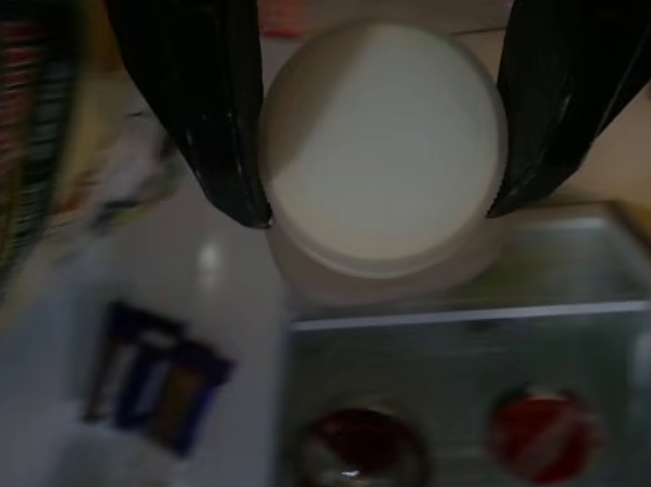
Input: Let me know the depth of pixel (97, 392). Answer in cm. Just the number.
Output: 33.5
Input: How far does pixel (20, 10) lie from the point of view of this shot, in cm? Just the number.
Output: 17.1
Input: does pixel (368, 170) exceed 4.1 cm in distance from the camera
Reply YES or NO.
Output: YES
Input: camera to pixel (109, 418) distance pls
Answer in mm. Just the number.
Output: 338
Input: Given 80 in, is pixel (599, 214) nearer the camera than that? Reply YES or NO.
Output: YES
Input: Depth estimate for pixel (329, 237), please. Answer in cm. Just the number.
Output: 9.5
